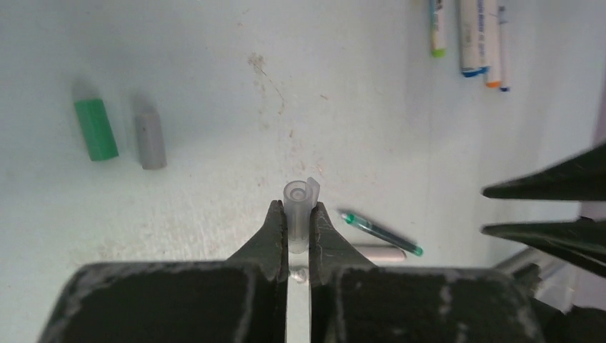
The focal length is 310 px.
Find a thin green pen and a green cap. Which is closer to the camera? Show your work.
Thin green pen: at (354, 219), depth ≈ 25.7 cm
Green cap: at (91, 113), depth ≈ 14.8 cm
Depths: 14.8 < 25.7
Closer: green cap
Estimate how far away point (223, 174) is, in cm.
19.7
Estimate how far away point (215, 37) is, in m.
0.178
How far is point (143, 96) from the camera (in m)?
0.165
